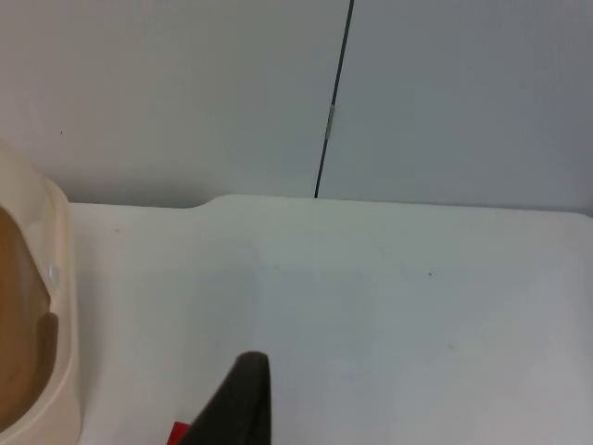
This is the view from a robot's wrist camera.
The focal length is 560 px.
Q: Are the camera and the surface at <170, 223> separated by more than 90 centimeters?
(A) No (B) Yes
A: A
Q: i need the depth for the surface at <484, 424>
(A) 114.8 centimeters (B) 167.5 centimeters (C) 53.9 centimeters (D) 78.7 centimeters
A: C
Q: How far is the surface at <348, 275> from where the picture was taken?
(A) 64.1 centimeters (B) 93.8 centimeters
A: A
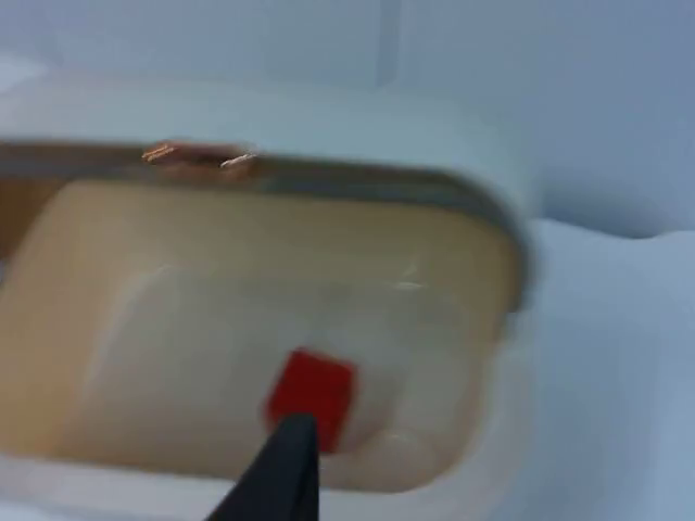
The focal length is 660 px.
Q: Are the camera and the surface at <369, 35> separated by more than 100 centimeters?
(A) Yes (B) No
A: B
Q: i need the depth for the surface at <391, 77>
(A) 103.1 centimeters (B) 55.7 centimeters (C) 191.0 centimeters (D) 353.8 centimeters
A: B
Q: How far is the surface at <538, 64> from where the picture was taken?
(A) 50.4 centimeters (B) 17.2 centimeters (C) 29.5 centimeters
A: A
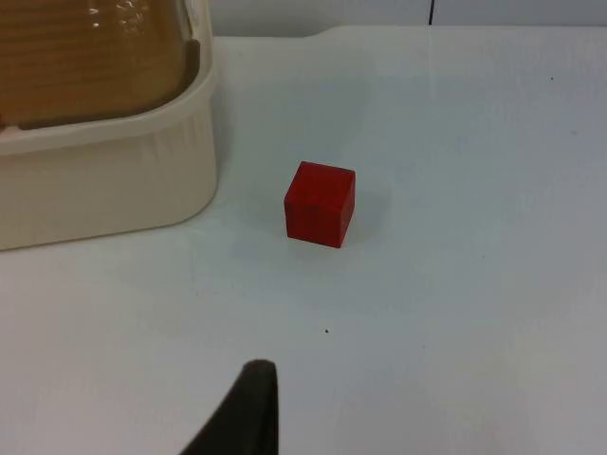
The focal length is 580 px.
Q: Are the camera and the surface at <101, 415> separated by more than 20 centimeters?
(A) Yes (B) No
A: A
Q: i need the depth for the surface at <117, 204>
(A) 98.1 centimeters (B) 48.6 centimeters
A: B
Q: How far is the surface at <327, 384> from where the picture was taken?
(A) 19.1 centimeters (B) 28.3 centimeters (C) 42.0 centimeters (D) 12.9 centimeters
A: C
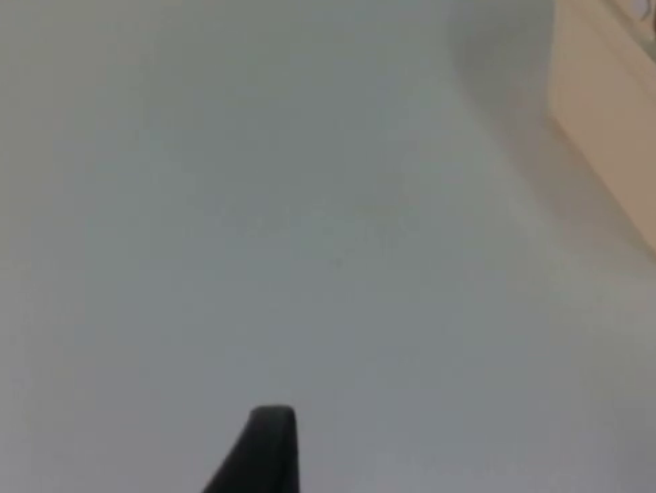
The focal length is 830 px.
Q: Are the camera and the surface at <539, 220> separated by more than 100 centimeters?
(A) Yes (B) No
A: B
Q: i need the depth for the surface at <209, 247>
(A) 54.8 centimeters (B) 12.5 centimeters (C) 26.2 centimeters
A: A
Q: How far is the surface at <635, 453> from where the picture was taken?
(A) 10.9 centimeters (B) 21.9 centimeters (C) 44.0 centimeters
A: C
